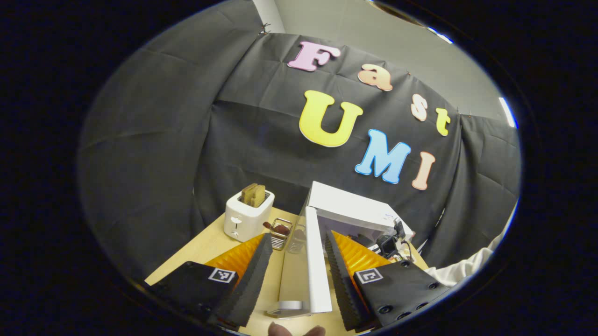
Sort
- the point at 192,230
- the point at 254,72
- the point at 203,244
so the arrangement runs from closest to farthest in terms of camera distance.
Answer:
the point at 203,244 < the point at 254,72 < the point at 192,230

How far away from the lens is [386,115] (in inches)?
30.87

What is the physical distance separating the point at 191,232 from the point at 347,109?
139.3 centimetres

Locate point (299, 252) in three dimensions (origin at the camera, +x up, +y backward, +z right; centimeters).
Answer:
(-21.7, -30.5, 0.0)

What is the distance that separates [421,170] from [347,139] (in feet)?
2.17

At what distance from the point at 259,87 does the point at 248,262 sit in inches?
35.26

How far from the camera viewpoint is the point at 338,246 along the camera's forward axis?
0.359ft

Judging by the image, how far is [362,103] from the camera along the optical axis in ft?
2.54

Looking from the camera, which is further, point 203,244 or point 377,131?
point 377,131

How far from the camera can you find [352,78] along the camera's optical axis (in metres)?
0.73

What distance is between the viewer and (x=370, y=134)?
81.5 cm

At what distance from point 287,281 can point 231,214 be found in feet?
0.97

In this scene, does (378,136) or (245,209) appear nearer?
(245,209)

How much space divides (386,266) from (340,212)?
1.296ft

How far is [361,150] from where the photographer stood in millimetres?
835

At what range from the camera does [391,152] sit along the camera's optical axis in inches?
32.97

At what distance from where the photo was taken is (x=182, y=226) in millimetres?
691

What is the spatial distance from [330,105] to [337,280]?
35.09 inches

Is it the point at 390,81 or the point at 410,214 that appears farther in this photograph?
the point at 410,214

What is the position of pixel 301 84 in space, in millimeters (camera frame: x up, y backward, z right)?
(574, -727, 13)

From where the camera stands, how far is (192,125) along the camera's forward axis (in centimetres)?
59.3

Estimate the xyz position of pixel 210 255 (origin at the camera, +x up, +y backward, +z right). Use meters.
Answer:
(-0.315, -0.353, -0.292)

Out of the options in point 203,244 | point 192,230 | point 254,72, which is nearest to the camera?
point 203,244
